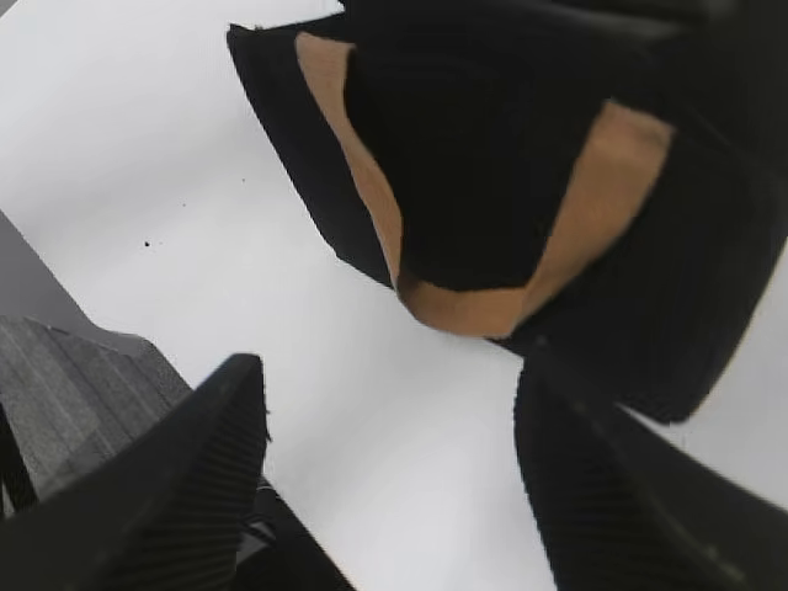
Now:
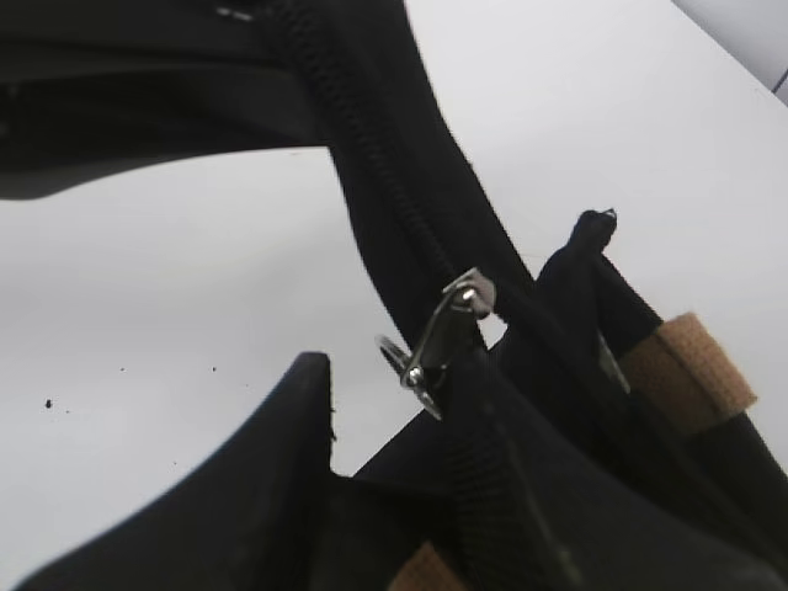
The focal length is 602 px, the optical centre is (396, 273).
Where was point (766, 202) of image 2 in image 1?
out of view
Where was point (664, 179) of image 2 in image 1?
out of view
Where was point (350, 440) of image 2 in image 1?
hidden
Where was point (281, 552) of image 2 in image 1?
on the gripper
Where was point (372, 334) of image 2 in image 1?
hidden
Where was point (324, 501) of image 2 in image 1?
on the gripper
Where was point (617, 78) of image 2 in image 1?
out of view
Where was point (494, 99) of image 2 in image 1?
out of view
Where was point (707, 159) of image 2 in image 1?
out of view
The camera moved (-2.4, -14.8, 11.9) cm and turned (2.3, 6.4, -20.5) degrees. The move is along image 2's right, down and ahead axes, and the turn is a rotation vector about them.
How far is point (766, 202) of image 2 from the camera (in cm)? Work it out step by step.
Same point in image 1: out of view, so can't triangulate
Estimated depth ≈ 40.1 cm
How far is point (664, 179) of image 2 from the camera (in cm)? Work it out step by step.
Same point in image 1: out of view, so can't triangulate
Estimated depth ≈ 41.2 cm
